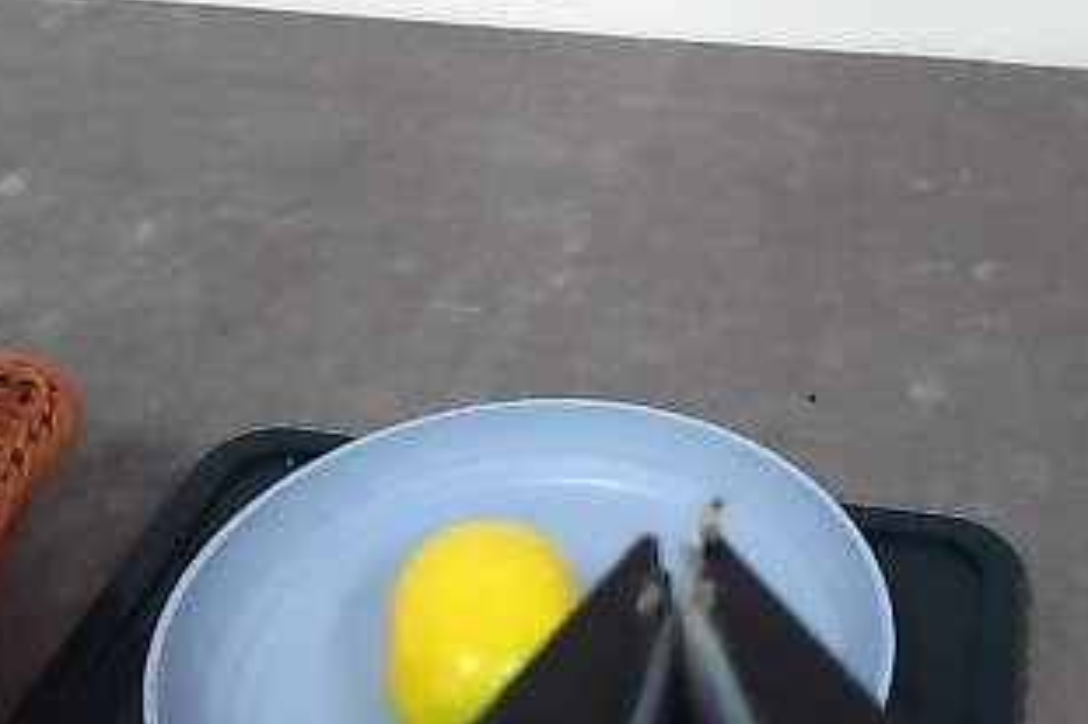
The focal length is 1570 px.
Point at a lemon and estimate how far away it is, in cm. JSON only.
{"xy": [481, 627], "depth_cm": 38.9}
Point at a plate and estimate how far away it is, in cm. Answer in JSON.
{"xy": [285, 662], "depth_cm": 44.2}
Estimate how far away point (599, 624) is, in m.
0.110
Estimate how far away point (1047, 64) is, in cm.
78.9
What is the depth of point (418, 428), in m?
0.502
